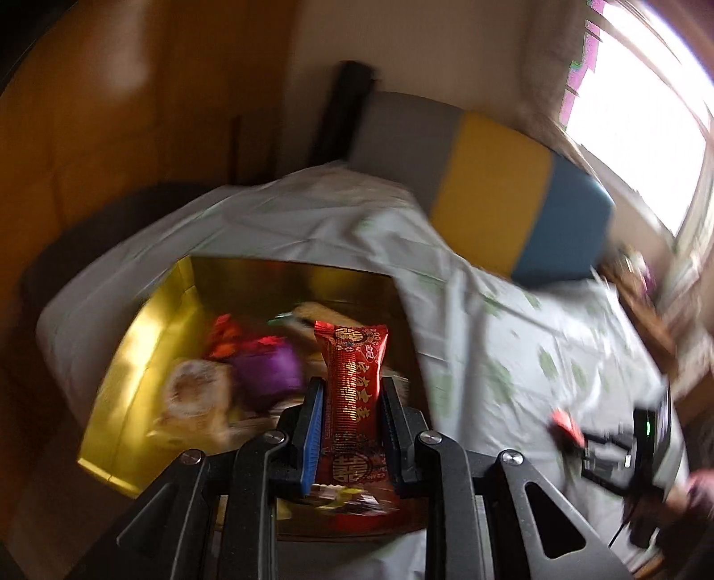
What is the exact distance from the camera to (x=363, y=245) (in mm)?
459

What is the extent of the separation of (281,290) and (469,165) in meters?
0.869

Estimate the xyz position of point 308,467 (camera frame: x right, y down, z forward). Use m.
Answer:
(-0.012, 0.044, 0.069)

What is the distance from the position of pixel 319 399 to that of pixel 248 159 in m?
1.325

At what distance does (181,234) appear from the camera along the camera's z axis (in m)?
0.413

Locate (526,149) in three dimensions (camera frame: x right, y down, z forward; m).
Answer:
(0.652, -0.603, 0.728)

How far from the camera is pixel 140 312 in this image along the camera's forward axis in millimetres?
215

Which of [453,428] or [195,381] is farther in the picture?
[453,428]

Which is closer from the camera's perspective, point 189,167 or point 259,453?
point 259,453

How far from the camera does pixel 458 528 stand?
4.1 cm

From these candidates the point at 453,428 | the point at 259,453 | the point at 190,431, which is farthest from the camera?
the point at 453,428

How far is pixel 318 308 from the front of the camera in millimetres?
309

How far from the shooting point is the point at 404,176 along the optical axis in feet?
3.004

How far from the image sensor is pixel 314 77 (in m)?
0.978

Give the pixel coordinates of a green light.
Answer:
[648, 428]

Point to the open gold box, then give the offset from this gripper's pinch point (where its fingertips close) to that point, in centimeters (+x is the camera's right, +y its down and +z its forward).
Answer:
(133, 357), offset (-21.2, 0.9, 7.4)

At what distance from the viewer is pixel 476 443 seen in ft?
0.781

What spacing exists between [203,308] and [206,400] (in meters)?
0.140

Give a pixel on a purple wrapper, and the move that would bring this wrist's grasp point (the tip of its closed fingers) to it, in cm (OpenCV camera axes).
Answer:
(267, 370), offset (-7.1, 1.6, 9.4)

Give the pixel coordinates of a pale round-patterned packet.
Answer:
[196,393]

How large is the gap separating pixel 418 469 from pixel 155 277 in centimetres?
41.2
